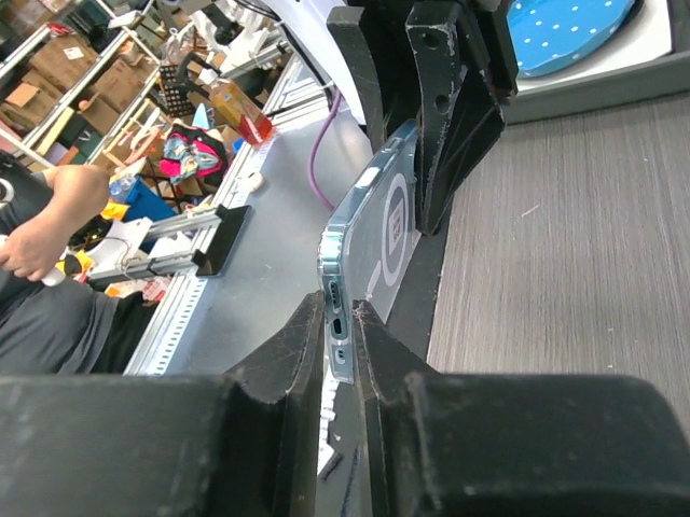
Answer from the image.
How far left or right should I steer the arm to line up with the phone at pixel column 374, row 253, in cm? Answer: 1.4 cm to the right.
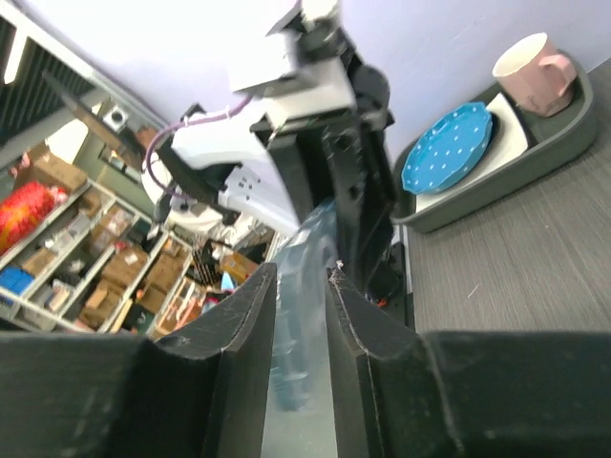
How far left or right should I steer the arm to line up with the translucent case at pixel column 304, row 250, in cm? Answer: 0.1 cm to the right.
